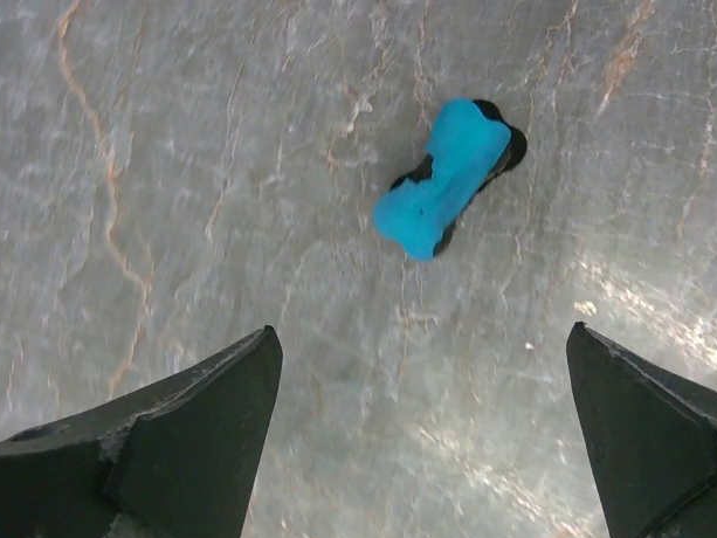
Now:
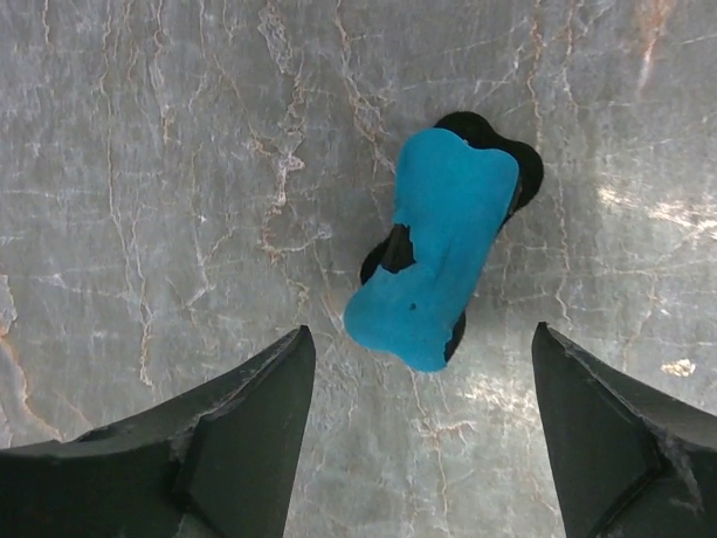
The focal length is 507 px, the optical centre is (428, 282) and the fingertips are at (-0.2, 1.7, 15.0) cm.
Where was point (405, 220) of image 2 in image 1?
[432, 152]
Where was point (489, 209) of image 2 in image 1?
[486, 157]
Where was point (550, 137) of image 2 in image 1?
[536, 131]
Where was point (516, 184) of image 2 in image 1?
[507, 147]
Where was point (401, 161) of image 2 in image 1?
[440, 115]
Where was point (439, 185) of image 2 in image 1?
[459, 136]
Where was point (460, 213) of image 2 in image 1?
[467, 156]
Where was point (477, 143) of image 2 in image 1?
[490, 116]
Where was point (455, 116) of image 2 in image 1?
[480, 101]
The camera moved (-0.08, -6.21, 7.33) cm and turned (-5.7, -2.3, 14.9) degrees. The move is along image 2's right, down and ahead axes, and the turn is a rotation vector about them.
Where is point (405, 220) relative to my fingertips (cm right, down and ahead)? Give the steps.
Same point in image 1: (432, 152)
Lens distortion: small
With the camera's turn undone = (432, 152) rotated by (5.7, 2.3, -14.9) degrees = (411, 98)
Parallax in y = 98 - 220 = -122 px
Pixels from centre = 98 - 282 = -184 px
Depth = (focal length * move down - pixels from centre * move ahead) / parallax = (507 * (-6.21) - (-184) * 7.33) / (-122) = (-3148.47 - (-1348.72)) / (-122) = -1799.75 / (-122) = 14.8 cm
Right of the camera = (x - centre x) * depth / focal length = (405 - 428) * 14.8 / 507 = -0.7 cm
Down from the camera = (y - centre y) * depth / focal length = (220 - 282) * 14.8 / 507 = -1.8 cm
From the fingertips = (right, down, depth) - fingertips = (-0.7, -1.8, 14.8) - (-0.2, 1.7, 15.0) = (-0.5, -3.5, -0.2) cm
Between the fingers? no
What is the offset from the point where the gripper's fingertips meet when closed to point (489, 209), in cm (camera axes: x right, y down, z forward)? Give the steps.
Same point in image 1: (486, 157)
Lens distortion: small
With the camera's turn undone = (486, 157) rotated by (5.7, 2.3, -14.9) degrees = (467, 88)
Parallax in y = 88 - 209 = -121 px
Pixels from centre = 88 - 282 = -194 px
Depth = (focal length * move down - pixels from centre * move ahead) / parallax = (507 * (-6.21) - (-194) * 7.33) / (-121) = (-3148.47 - (-1422.02)) / (-121) = -1726.45 / (-121) = 14.3 cm
Right of the camera = (x - centre x) * depth / focal length = (489 - 428) * 14.3 / 507 = 1.7 cm
Down from the camera = (y - centre y) * depth / focal length = (209 - 282) * 14.3 / 507 = -2.1 cm
From the fingertips = (right, down, depth) - fingertips = (1.7, -2.1, 14.3) - (-0.2, 1.7, 15.0) = (1.9, -3.8, -0.7) cm
Between the fingers? no
